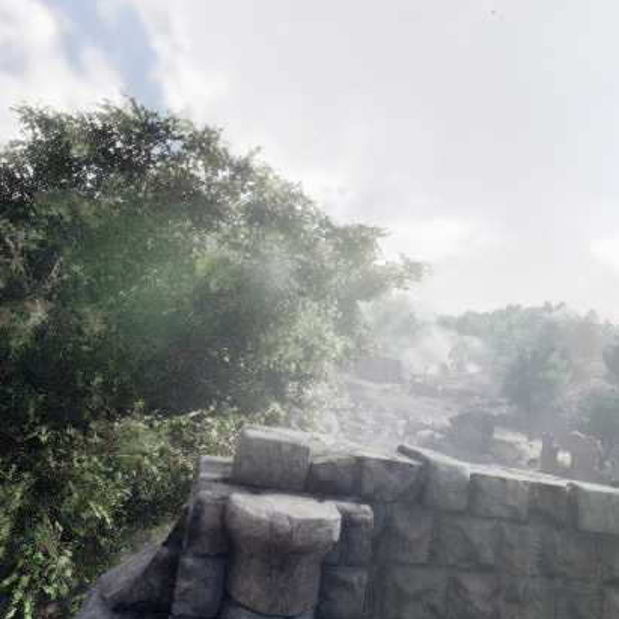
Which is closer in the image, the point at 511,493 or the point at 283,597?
the point at 283,597

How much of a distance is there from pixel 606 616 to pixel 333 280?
636 centimetres

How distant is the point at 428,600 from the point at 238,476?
71.2 inches

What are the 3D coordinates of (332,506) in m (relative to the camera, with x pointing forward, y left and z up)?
(3.57, -0.19, -1.38)

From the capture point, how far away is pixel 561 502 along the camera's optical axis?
166 inches

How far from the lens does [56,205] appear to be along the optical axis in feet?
23.6

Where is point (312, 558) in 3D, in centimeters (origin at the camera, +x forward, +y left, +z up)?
(329, -5, -158)

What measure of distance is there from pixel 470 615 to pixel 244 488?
6.96 feet

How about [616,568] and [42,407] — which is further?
[42,407]

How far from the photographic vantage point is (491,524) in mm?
4097

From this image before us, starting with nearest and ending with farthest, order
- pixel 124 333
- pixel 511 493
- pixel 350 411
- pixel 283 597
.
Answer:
pixel 283 597
pixel 511 493
pixel 124 333
pixel 350 411

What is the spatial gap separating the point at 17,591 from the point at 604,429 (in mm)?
59463

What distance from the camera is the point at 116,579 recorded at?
12.8 feet

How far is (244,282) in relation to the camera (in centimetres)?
719

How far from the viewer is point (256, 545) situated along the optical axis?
3251 mm

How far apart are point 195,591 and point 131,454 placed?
2429 mm

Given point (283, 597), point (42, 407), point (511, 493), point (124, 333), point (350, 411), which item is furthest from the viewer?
point (350, 411)

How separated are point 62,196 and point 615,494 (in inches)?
317

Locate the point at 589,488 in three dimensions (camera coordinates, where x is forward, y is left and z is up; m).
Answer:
(4.20, -2.50, -1.58)

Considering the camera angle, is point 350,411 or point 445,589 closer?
point 445,589

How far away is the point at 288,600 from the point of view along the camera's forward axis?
10.6 feet

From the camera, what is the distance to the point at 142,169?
9.08m

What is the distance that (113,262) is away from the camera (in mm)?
8797
